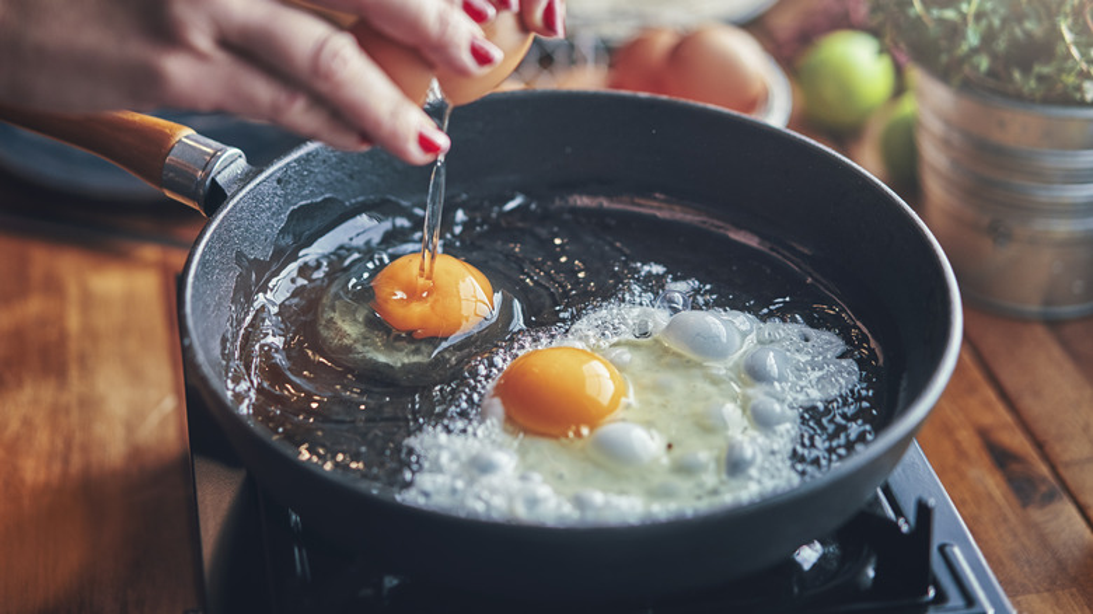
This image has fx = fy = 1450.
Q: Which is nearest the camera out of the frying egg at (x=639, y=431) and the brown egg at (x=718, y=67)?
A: the frying egg
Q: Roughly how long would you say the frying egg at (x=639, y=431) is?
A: roughly 14.0 centimetres
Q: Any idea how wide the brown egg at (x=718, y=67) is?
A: roughly 4.2 centimetres
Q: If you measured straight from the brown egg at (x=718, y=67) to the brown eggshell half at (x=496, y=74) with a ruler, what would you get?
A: roughly 25.1 centimetres
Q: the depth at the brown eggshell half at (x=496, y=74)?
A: roughly 41.1 centimetres
